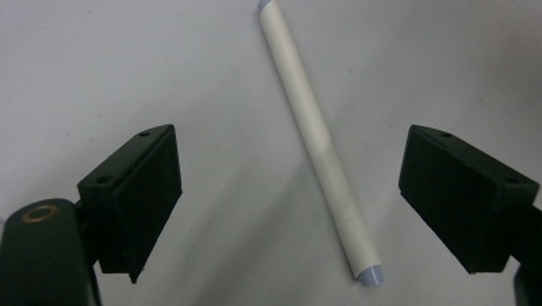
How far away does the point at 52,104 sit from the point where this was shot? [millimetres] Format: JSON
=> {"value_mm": 134}
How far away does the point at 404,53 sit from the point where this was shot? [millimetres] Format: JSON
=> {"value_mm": 168}
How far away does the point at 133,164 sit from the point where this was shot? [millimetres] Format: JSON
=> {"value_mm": 74}
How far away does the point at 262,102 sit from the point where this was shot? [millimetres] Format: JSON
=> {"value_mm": 149}
